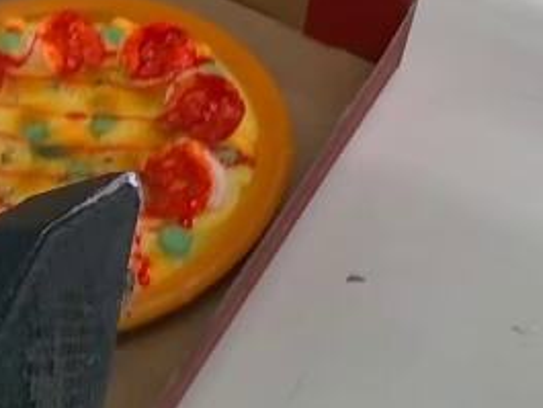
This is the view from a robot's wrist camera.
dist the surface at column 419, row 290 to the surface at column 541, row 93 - 12.5 cm
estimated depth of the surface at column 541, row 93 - 36.0 cm
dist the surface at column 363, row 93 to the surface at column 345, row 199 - 4.3 cm
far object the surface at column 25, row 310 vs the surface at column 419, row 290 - The surface at column 419, row 290
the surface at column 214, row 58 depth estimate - 32.0 cm
